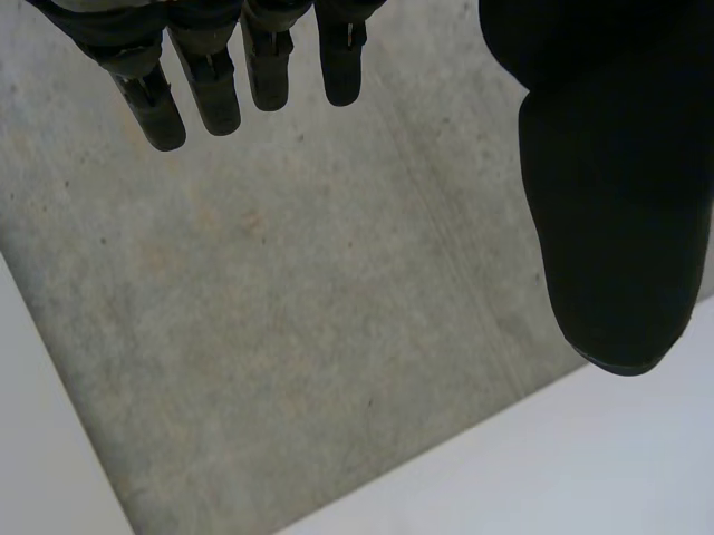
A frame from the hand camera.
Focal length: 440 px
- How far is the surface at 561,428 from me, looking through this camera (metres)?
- roughly 0.529 m
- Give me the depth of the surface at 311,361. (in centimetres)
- roughly 62.1 cm
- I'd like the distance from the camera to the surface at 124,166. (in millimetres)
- roughly 610 mm
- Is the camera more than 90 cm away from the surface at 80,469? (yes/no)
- no
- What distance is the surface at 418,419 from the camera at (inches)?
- roughly 24.8 in
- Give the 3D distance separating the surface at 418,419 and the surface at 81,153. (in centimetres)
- roughly 60.7 cm
